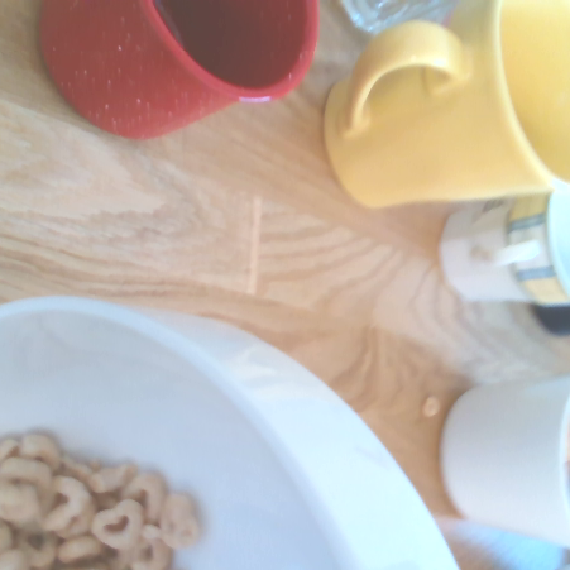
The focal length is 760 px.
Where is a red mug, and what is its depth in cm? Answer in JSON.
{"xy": [143, 68], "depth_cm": 27.1}
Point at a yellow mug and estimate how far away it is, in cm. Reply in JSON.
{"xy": [485, 106], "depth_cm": 32.7}
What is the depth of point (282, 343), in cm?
40.2
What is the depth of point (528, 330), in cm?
56.2
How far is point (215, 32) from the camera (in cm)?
33.8
